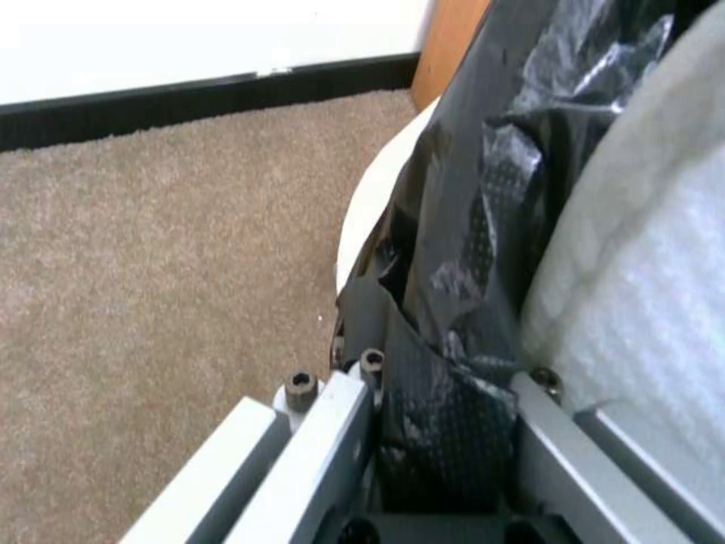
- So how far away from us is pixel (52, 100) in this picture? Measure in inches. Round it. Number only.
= 18
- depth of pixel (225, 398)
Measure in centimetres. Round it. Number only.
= 42
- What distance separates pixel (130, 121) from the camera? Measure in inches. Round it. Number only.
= 20
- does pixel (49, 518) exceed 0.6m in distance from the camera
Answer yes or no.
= no
